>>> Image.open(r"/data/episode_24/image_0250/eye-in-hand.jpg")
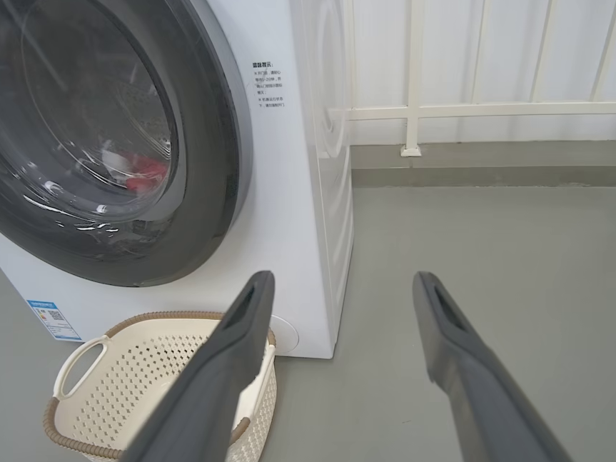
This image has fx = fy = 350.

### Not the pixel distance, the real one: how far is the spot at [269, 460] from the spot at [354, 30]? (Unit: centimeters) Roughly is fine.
116

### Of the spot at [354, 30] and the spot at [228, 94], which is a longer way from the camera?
spot at [354, 30]

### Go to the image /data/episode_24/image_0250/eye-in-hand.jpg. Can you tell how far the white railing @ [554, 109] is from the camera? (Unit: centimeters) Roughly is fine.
107

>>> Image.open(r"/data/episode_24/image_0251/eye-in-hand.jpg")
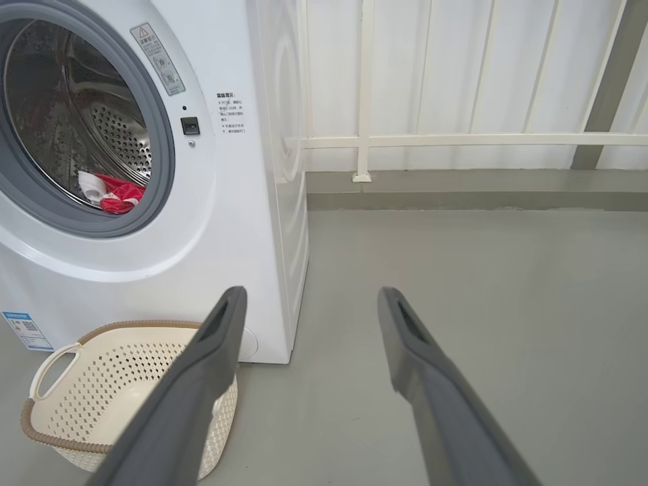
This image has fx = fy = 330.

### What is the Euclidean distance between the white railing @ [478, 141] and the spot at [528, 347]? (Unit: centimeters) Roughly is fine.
81

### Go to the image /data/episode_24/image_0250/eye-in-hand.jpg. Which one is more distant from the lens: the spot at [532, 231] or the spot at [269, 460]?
spot at [532, 231]

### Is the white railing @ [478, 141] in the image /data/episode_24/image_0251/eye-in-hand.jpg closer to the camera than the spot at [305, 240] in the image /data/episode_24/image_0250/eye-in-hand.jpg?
no

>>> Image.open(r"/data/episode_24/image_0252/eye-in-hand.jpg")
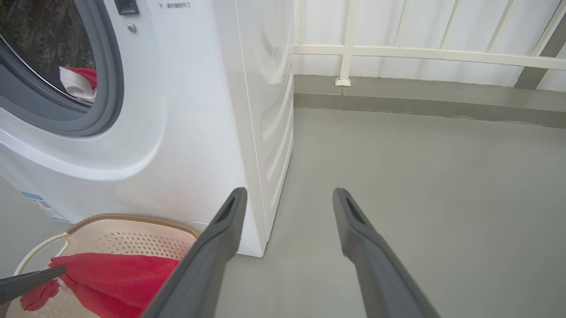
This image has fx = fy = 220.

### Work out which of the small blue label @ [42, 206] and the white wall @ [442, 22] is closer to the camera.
small blue label

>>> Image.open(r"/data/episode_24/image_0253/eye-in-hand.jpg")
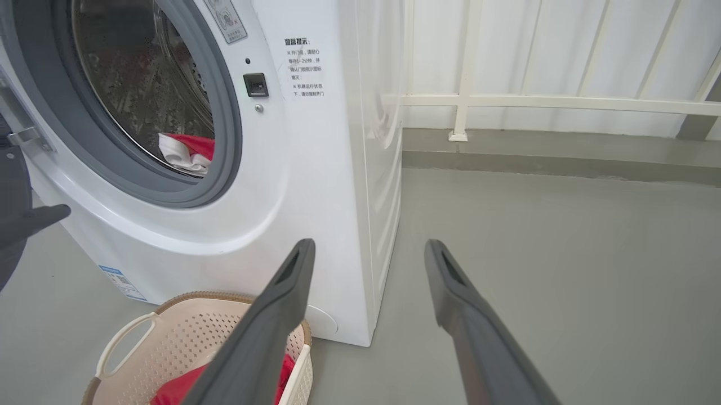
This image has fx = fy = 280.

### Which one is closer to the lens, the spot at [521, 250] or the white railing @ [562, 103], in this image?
spot at [521, 250]

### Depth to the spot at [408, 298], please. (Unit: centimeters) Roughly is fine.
59

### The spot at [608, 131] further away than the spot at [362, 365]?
yes

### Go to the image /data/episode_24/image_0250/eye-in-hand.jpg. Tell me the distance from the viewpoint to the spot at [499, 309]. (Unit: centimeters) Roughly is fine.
69

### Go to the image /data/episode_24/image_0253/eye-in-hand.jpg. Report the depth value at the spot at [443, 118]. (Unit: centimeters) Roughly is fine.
112

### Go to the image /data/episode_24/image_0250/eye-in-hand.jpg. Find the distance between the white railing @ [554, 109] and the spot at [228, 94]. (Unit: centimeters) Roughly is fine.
116

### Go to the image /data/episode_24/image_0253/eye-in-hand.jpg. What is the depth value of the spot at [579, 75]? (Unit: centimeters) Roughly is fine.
92

